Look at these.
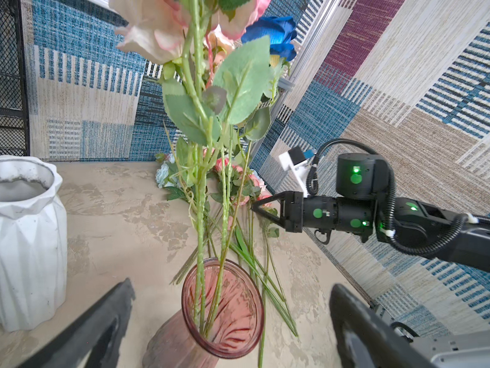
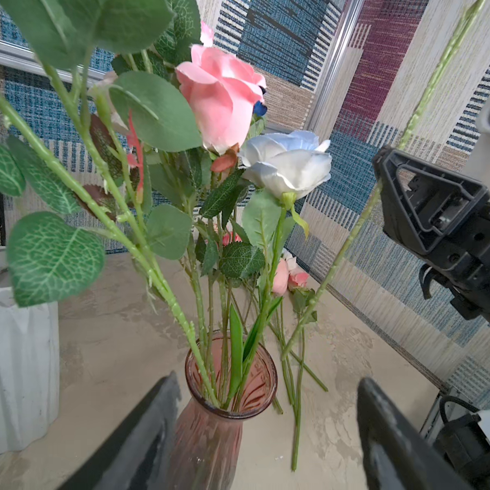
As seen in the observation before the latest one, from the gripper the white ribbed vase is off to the left.
